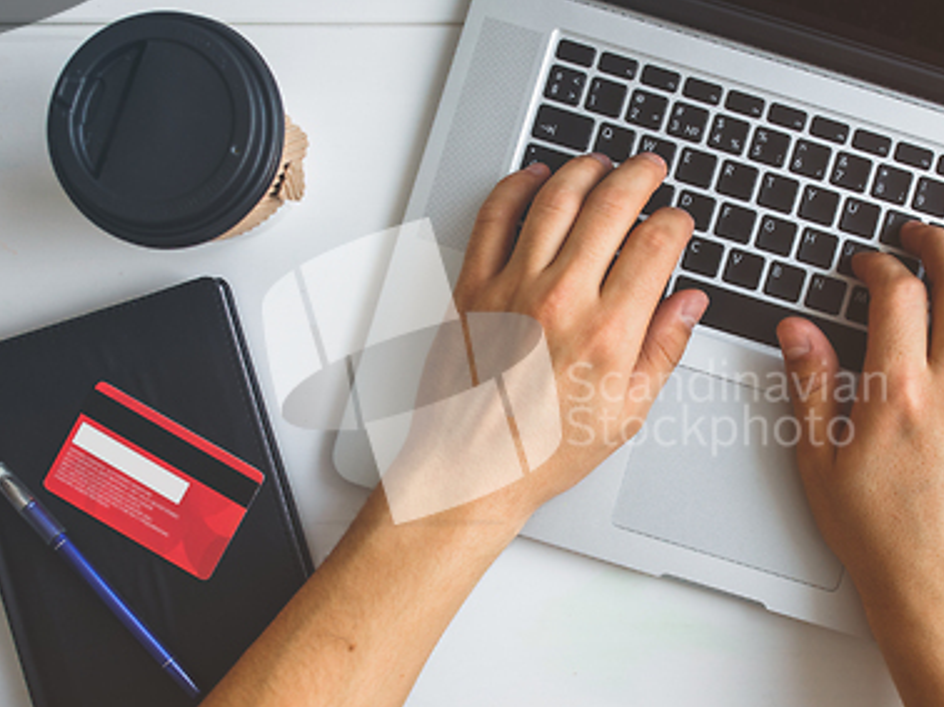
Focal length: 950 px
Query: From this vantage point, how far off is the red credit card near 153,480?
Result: The camera is 42.4 centimetres from the red credit card near 153,480.
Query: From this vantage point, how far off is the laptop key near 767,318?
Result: The camera is 42.1 centimetres from the laptop key near 767,318.
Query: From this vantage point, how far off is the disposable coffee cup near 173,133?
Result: The camera is 37.4 centimetres from the disposable coffee cup near 173,133.
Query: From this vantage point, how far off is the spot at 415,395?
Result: The camera is 42.4 centimetres from the spot at 415,395.
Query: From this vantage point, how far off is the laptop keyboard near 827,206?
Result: The camera is 42.5 centimetres from the laptop keyboard near 827,206.
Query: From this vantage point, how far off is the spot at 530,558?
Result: The camera is 43.9 centimetres from the spot at 530,558.
